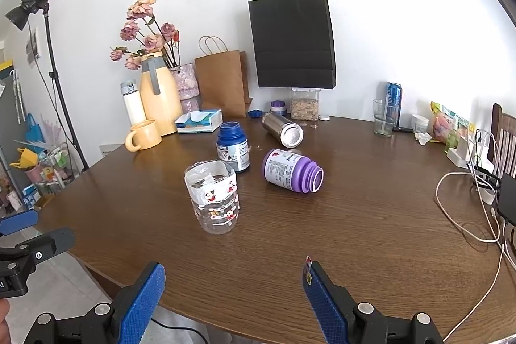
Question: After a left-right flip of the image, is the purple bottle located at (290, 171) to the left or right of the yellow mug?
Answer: left

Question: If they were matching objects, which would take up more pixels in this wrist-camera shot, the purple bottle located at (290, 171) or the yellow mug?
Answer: the purple bottle

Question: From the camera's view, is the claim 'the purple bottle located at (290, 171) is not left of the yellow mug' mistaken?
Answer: no

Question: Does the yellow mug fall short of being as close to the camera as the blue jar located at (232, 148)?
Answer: yes

